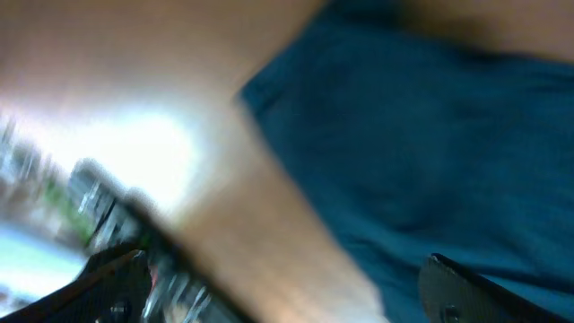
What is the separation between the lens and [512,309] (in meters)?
0.060

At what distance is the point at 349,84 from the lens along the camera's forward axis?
13.73 inches

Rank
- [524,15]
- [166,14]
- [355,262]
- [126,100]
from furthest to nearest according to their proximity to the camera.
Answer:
[126,100] > [166,14] > [355,262] > [524,15]

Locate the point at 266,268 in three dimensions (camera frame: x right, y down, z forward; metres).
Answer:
(-0.025, 0.156, 0.418)

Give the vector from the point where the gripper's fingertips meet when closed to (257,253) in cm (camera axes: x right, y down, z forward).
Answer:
(-3.8, 10.0, 32.6)

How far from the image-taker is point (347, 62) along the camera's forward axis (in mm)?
347

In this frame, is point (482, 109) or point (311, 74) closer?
point (482, 109)

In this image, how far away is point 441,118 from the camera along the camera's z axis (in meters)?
0.312

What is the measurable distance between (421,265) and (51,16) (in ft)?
2.390

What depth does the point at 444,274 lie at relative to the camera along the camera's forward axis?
0.082 m

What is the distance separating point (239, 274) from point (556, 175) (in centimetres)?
40.2

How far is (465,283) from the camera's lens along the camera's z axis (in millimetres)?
73

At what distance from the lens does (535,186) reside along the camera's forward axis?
0.291 metres

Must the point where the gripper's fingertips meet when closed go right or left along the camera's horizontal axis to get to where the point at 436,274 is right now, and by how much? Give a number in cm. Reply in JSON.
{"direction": "right", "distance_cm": 4.5}

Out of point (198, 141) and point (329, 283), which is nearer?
point (329, 283)

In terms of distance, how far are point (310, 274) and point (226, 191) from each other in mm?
166

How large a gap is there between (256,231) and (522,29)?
38.5cm

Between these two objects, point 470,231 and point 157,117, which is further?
point 157,117

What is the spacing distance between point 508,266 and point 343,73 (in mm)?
280

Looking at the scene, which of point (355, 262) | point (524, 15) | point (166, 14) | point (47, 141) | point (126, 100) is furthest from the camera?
point (47, 141)

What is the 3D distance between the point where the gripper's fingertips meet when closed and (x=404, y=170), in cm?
27.9

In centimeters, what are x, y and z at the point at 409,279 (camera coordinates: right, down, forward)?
(15.0, 14.3, 34.8)

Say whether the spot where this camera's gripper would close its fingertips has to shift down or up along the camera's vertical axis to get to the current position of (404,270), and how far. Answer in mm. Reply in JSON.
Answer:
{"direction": "down", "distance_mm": 98}

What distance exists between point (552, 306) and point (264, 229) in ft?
1.081

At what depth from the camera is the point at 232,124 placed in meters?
0.414

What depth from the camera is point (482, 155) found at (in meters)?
0.304

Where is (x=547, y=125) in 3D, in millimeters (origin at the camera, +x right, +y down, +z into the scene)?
(257, -35, 282)
